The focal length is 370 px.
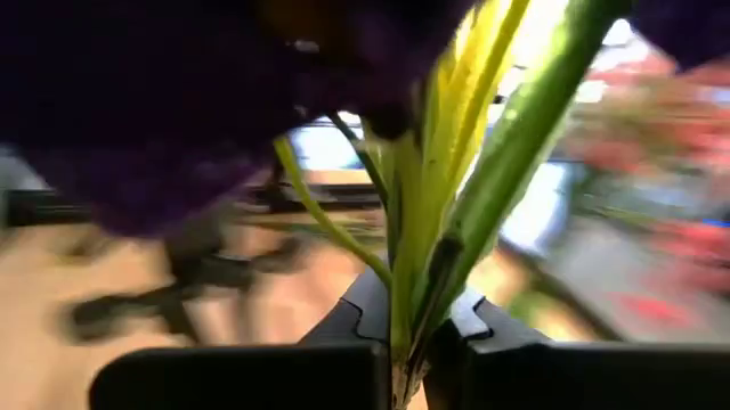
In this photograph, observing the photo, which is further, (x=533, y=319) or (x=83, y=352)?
(x=533, y=319)

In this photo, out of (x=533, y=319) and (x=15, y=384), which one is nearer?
(x=15, y=384)

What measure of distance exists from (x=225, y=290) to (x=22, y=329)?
0.251 meters

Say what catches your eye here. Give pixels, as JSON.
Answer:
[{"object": "dark purple blossoms", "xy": [171, 103]}]

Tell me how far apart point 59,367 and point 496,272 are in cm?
54.9

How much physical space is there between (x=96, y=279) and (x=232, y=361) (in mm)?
515

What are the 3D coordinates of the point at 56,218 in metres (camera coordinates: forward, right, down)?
(0.522, -0.449, 0.018)

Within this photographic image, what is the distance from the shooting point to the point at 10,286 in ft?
1.338

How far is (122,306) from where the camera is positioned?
0.262m

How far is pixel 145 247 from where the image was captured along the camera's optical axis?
0.500 metres

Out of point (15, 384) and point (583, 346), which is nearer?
point (583, 346)

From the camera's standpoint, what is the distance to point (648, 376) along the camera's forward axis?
0.116 ft

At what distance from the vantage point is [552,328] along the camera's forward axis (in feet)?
1.620

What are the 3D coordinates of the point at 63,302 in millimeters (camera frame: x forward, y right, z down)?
(401, -338, 107)

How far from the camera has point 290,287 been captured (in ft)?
1.587

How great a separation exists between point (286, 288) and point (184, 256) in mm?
225

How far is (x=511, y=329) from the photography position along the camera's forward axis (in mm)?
63

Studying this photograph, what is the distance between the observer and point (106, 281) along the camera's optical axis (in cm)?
43.7
